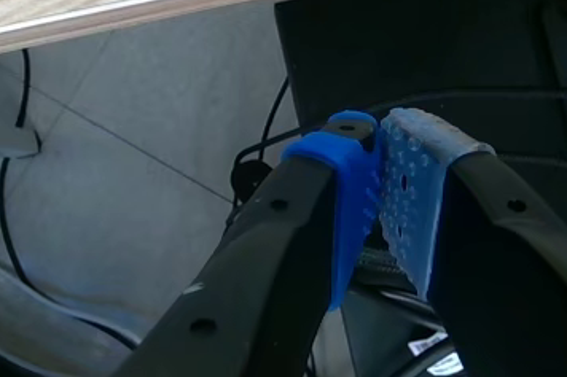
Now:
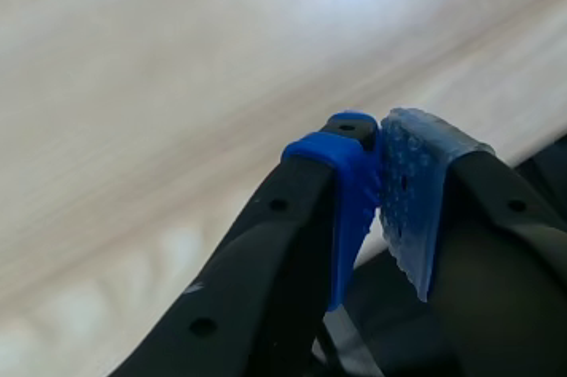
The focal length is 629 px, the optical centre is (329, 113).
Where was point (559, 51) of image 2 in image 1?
out of view
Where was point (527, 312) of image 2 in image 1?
on the gripper
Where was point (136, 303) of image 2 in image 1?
out of view
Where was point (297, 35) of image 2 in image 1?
out of view
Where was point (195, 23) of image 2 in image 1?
out of view
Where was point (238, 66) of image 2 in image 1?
out of view
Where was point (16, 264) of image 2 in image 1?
out of view
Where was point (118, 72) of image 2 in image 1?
out of view
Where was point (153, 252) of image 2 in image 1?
out of view
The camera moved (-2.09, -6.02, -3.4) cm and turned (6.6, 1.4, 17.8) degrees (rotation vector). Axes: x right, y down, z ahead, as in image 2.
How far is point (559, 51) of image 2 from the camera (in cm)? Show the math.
Same point in image 1: out of view, so can't triangulate
Depth ≈ 20.7 cm
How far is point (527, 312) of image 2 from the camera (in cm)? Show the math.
Same point in image 1: it moves with the camera, so can't triangulate
Depth ≈ 7.5 cm
